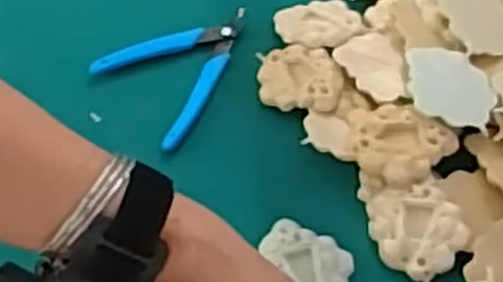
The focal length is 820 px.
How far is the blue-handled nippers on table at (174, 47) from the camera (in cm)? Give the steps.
Opposite edges: (89, 74), (245, 10)
True size: about 12.6 cm
Size in the image = sqrt((245 - 89)^2 + (74 - 10)^2) = 169 px
Depth = focal length * true size / size in the image = 820 * 12.6 / 169 = 61.1 cm
